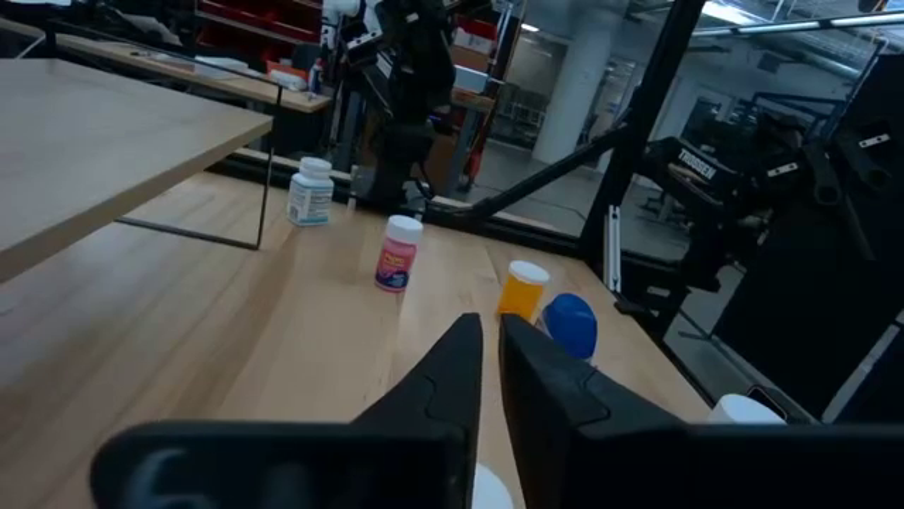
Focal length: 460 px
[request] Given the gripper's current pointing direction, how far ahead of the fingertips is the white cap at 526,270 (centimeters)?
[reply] 36.7 centimetres
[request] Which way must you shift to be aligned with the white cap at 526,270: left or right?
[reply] right
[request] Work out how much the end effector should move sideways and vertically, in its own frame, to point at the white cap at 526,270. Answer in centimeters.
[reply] right by 6.6 centimetres, down by 12.6 centimetres
